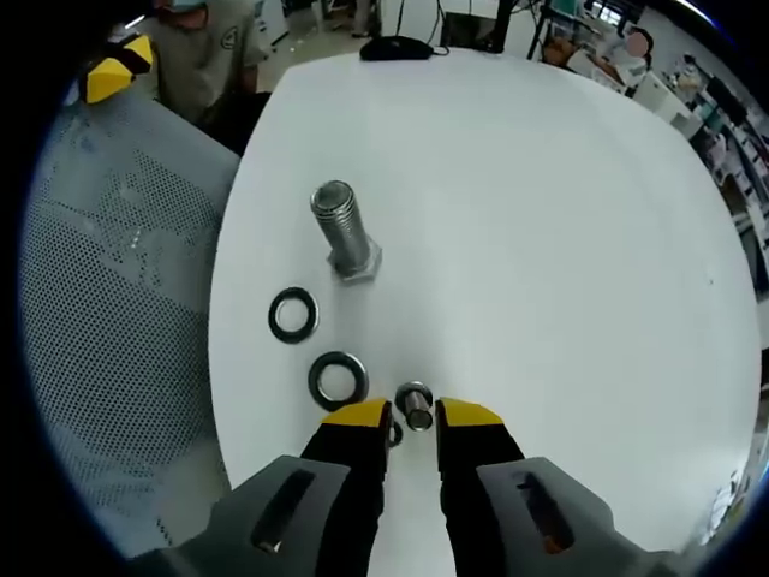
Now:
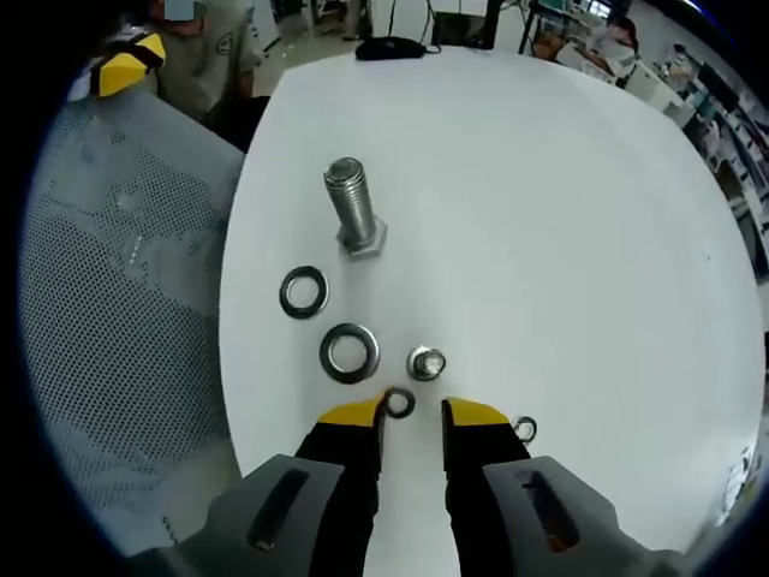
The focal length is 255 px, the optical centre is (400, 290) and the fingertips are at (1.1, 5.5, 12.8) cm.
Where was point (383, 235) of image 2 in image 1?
[378, 259]
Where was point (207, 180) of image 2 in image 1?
[201, 185]
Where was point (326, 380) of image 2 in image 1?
[314, 407]
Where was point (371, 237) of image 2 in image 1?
[364, 263]
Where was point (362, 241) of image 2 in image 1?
[354, 266]
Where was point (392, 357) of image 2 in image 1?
[382, 385]
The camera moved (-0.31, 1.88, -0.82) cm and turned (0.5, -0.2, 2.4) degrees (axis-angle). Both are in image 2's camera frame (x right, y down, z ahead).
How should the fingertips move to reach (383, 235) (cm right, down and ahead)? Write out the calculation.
Same point in image 1: (378, 259)
Lens distortion: small
With the camera's turn undone = (378, 259) rotated by (-0.5, 0.2, -2.4) degrees = (378, 262)
Parallax in y = 262 - 235 = 27 px
Pixels from centre = 262 - 290 = -28 px
Depth = (focal length × move down - pixels from centre × move ahead) / parallax = (255 × 1.88 - (-28) × (-0.82)) / 27 = (479.4 - 22.96) / 27 = 456.44 / 27 = 16.9 cm
Right of the camera = (x - centre x) × depth / focal length = (383 - 400) × 16.9 / 255 = -1.1 cm
Down from the camera = (y - centre y) × depth / focal length = (235 - 290) × 16.9 / 255 = -3.6 cm
Offset = (right, down, depth) - fingertips = (-1.1, -3.6, 16.9) - (1.1, 5.5, 12.8) = (-2.2, -9.1, 4.1) cm
If I closed now, would that point be between the fingertips? no
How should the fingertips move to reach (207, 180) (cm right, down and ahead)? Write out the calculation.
Same point in image 1: (201, 185)
Lens distortion: too large to triangulate
Estimated depth ≈ 17.9 cm
Right of the camera ≈ -19.0 cm
Down from the camera ≈ -10.7 cm
Offset = (right, down, depth) - fingertips = (-19.0, -10.7, 17.9) - (1.1, 5.5, 12.8) = (-20.1, -16.2, 5.1) cm
If I closed now, would that point be between the fingertips? no
